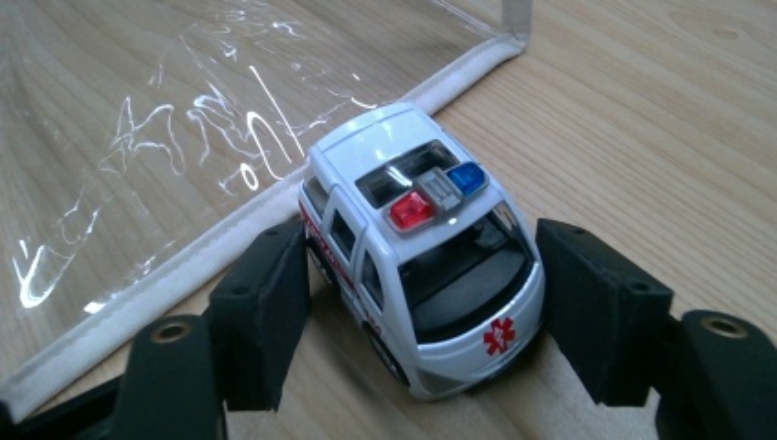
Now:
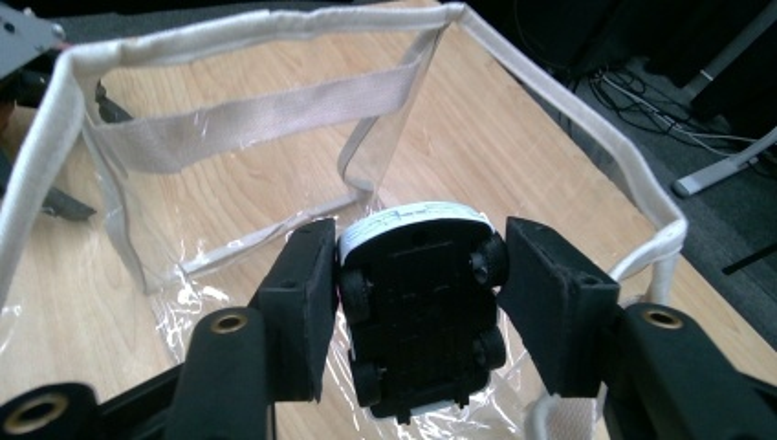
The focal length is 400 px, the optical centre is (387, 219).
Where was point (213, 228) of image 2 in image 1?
out of view
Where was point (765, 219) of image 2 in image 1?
out of view
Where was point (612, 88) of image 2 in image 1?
out of view
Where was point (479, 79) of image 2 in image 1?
out of view
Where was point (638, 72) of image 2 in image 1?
out of view
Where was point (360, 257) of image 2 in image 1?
moved
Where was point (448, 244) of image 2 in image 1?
moved
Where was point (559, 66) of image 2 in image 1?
out of view
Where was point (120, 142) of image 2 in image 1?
moved
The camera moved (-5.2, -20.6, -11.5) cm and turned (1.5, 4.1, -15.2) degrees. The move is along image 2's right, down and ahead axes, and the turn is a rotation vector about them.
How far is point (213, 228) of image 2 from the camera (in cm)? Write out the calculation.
Same point in image 1: out of view, so can't triangulate
Estimated depth ≈ 31.8 cm
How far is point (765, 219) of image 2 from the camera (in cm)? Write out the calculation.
Same point in image 1: out of view, so can't triangulate
Estimated depth ≈ 139.5 cm
